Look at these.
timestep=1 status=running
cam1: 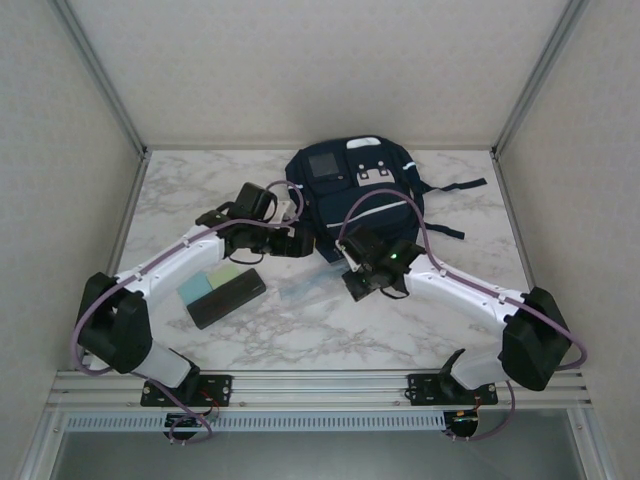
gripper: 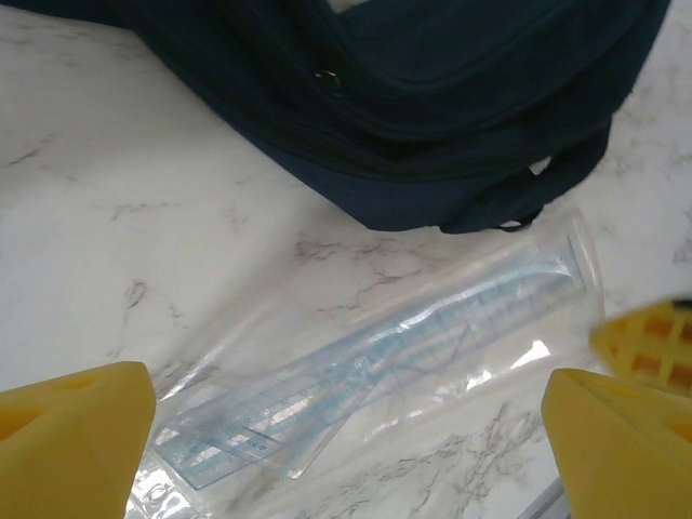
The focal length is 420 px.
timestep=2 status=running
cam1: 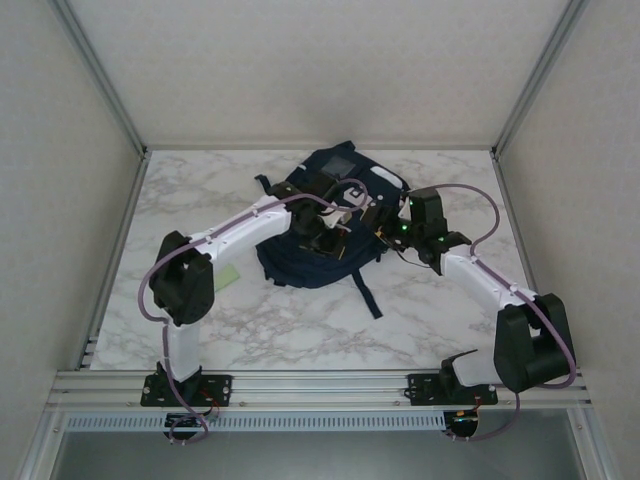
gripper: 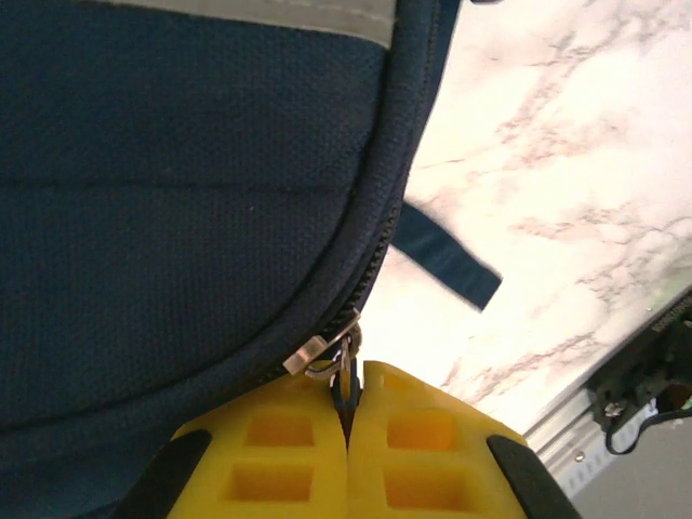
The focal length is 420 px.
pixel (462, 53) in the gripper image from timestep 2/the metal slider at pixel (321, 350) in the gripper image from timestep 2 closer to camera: metal slider at pixel (321, 350) in the gripper image from timestep 2
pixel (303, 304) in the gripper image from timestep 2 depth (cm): 8
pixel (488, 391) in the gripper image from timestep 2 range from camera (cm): 29
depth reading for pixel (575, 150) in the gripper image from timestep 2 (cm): 26
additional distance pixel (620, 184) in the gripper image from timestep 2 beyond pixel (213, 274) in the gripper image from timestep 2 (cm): 20
